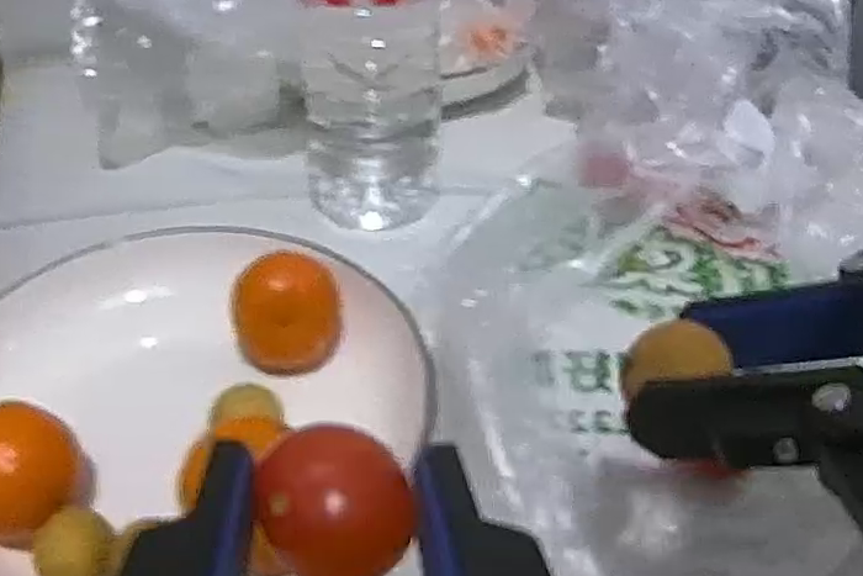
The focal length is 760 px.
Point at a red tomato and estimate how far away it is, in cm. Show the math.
Position in the image: (331, 497)
Edges: (287, 437), (384, 572)
Size in the image = √((384 − 287)² + (572 − 437)²) = 166 px
Actual size ≈ 2.6 cm
Depth = focal length × actual size ÷ size in the image = 760 × 2.6 ÷ 166 = 11.9 cm
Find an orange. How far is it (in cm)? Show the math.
Position in the image: (282, 297)
Edges: (286, 250), (286, 373)
Size in the image = 373 − 250 = 123 px
Actual size ≈ 4.3 cm
Depth = focal length × actual size ÷ size in the image = 760 × 4.3 ÷ 123 = 26.6 cm
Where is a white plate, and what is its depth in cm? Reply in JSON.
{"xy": [118, 336], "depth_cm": 29.1}
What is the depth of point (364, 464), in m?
0.114
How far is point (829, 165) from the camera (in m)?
0.321
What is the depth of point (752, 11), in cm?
30.5
